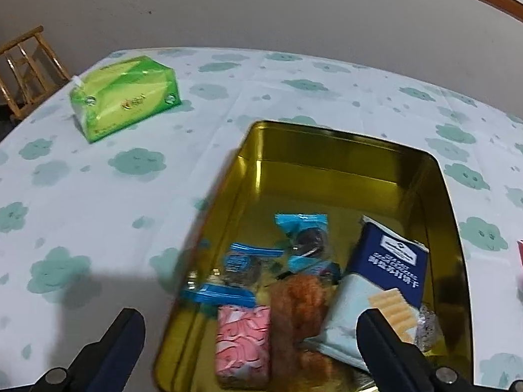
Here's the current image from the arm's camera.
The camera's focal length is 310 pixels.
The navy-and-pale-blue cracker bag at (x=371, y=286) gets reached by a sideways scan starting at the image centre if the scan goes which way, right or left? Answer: right
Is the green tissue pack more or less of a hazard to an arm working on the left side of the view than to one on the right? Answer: more
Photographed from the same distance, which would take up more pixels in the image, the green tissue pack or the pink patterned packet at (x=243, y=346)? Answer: the green tissue pack
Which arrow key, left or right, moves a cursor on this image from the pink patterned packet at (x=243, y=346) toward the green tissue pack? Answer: left
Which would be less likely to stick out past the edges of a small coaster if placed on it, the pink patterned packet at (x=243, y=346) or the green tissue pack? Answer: the pink patterned packet
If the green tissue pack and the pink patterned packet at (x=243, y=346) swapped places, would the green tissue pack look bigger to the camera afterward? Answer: yes
